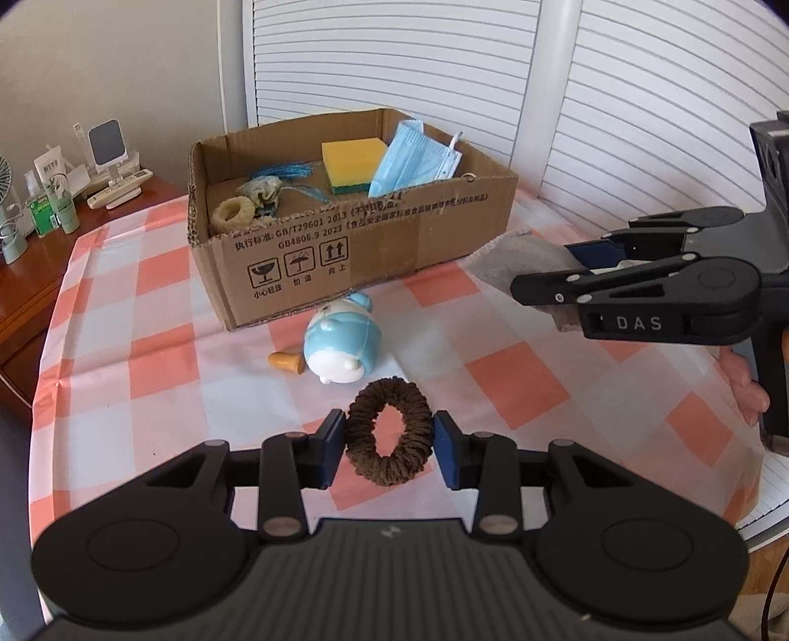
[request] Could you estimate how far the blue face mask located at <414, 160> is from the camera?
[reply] About 28.0 cm.
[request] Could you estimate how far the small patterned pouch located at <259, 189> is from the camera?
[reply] About 30.5 cm.
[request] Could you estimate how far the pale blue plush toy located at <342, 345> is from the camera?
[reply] About 19.2 cm.
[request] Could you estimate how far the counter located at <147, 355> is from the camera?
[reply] About 22.1 cm.
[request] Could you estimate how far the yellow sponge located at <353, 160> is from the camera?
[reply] About 33.8 cm.
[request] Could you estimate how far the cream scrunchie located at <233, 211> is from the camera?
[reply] About 29.4 cm.
